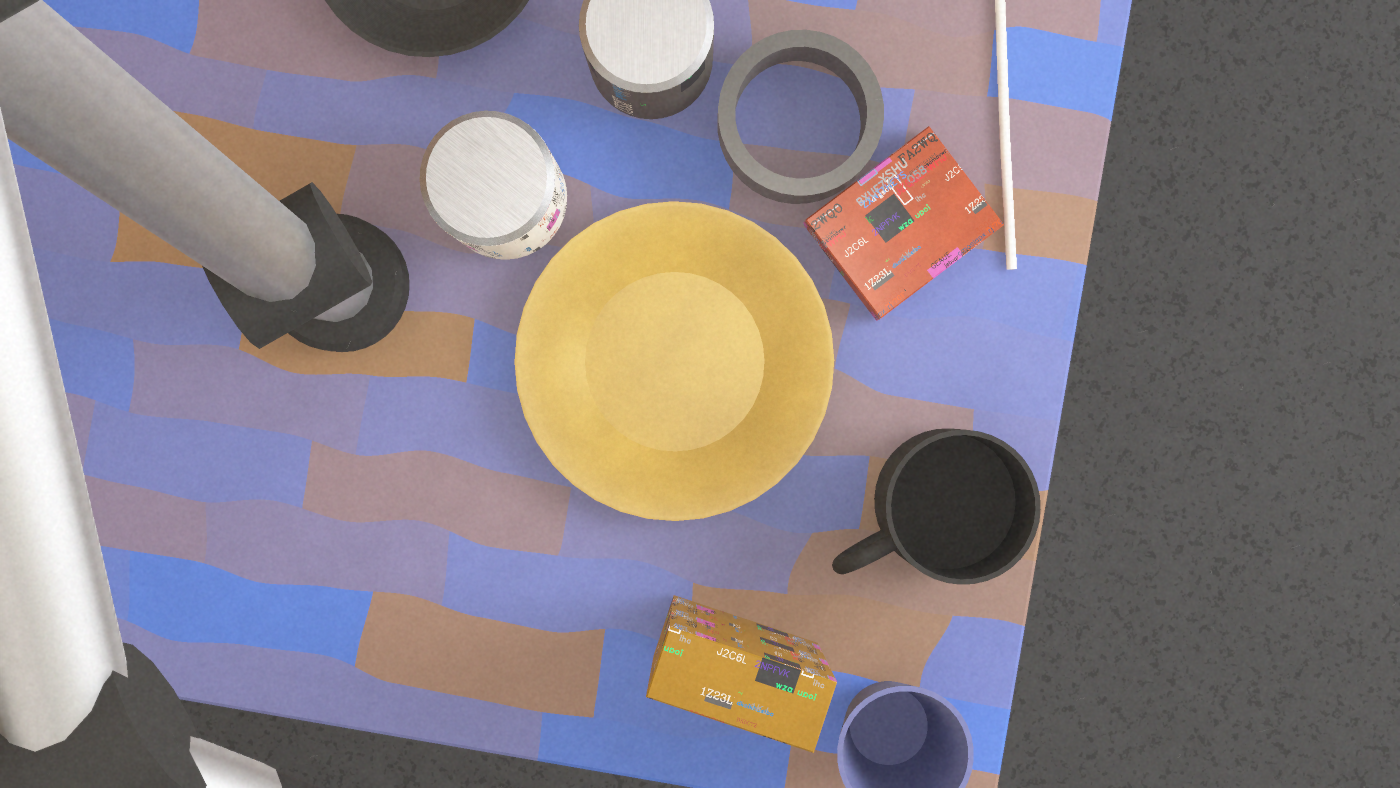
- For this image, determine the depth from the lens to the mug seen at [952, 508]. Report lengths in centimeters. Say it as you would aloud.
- one hundred twenty-one centimetres
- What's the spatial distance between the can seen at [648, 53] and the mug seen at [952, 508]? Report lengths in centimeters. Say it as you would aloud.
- thirty-three centimetres
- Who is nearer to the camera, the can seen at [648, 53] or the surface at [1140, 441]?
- the can seen at [648, 53]
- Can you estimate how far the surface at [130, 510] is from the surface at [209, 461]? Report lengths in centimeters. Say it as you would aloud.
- six centimetres
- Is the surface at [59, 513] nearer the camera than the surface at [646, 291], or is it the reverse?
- the surface at [59, 513]
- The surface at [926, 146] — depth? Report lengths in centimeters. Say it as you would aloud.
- one hundred eighteen centimetres
